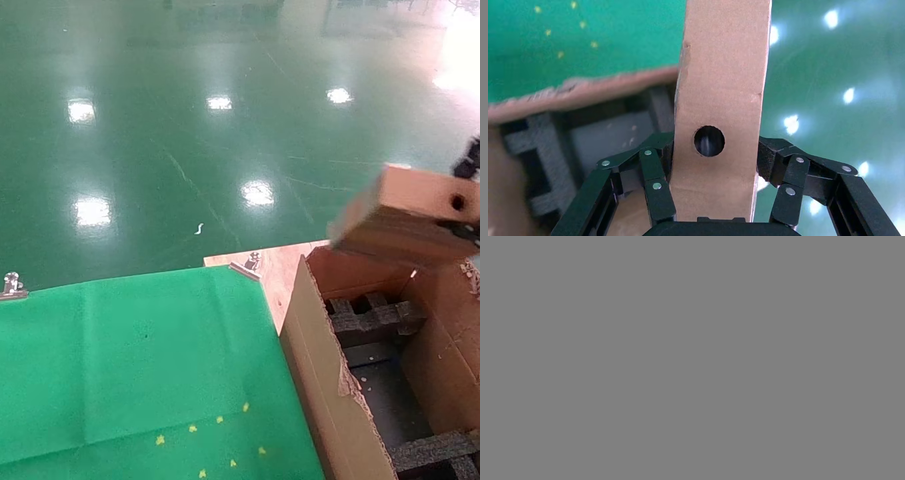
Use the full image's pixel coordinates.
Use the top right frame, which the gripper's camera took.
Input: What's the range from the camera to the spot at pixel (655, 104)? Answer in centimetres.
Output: About 56.3 cm
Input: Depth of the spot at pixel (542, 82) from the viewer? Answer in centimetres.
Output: About 47.4 cm
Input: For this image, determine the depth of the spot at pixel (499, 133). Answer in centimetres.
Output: About 40.2 cm
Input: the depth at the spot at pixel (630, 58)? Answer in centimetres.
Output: About 52.9 cm
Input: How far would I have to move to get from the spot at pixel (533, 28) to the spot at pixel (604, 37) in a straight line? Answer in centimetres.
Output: About 14.5 cm
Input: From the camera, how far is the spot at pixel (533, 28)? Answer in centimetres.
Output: About 46.4 cm
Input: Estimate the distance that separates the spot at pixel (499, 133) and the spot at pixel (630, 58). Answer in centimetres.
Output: About 30.3 cm
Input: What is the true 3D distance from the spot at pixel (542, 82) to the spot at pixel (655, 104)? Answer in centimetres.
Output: About 25.5 cm
